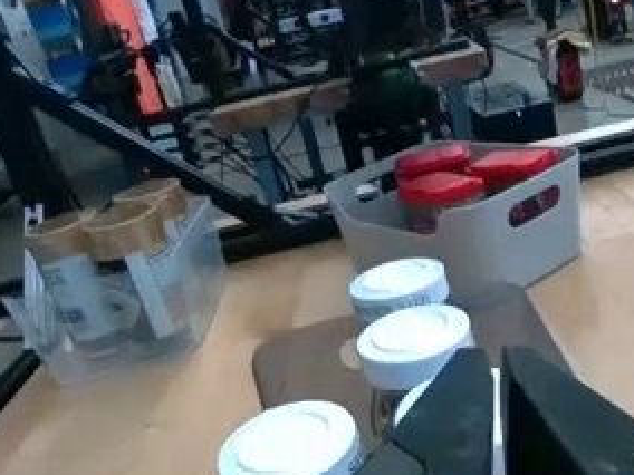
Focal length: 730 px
- Could you estimate how far the spot at pixel (449,161) is from the camera in inches?
- ~23.6 inches.
- How far is the spot at pixel (351,221) from the spot at pixel (173,364) in inches?
- ~6.9 inches.
- Estimate how far from the lens the spot at pixel (173,364) is. I need it in inches.
- ~22.0 inches.
- Give me the range from the camera to the spot at pixel (351,221). I need it in inches.
- ~23.4 inches.
- I want to know how far the spot at pixel (561,451) is from the spot at pixel (431,179). I need it in inches.
- ~19.7 inches.
- How much distance separates the camera from the spot at pixel (561,451) in inches?
- ~2.7 inches.
